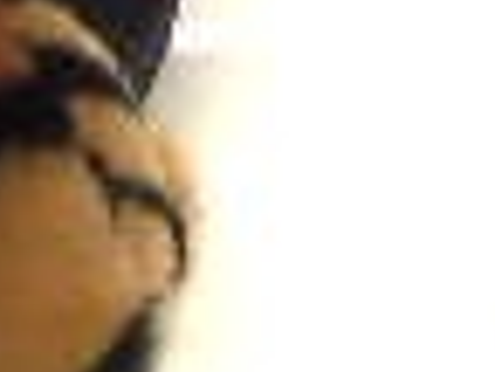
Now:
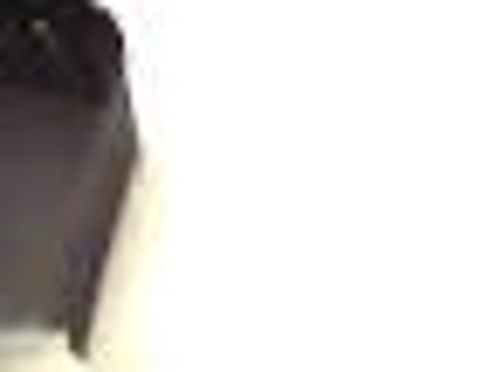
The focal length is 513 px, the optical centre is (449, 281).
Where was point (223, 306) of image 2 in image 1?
[242, 227]
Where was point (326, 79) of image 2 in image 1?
[377, 3]
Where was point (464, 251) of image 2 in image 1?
[490, 204]
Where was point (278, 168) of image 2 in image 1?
[317, 88]
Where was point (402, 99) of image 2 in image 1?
[449, 39]
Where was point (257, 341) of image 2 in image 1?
[275, 269]
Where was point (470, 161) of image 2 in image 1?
out of view
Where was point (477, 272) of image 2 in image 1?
out of view
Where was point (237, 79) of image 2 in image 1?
out of view
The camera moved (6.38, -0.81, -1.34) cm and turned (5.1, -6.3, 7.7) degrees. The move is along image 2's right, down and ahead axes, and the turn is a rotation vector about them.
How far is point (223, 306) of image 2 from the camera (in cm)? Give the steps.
Same point in image 1: (242, 227)
Lens distortion: too large to triangulate
Estimated depth ≈ 36.8 cm
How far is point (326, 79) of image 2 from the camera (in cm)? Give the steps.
Same point in image 1: (377, 3)
Lens distortion: too large to triangulate
Estimated depth ≈ 41.9 cm
